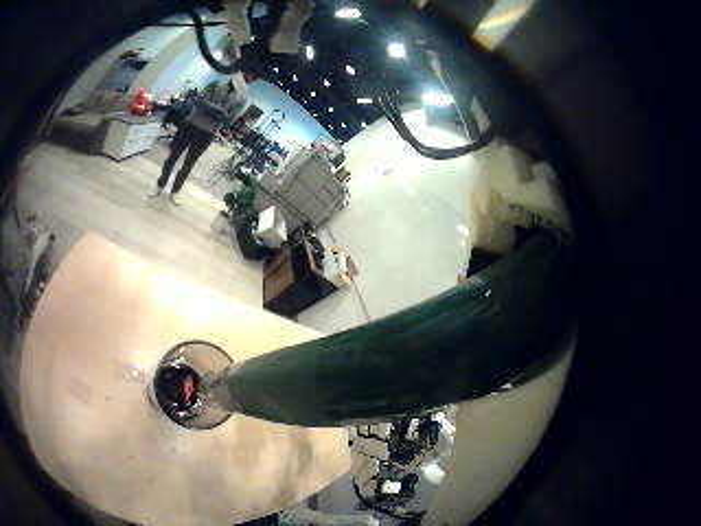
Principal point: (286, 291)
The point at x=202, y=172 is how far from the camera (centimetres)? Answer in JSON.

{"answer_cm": 232.2}

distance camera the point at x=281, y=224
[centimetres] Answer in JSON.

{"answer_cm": 207.1}

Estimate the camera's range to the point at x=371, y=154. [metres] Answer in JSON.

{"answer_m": 1.985}

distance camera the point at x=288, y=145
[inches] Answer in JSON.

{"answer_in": 150.9}

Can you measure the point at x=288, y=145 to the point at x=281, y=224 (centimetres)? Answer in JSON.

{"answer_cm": 386.7}

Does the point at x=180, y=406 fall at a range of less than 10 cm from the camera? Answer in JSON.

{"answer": false}

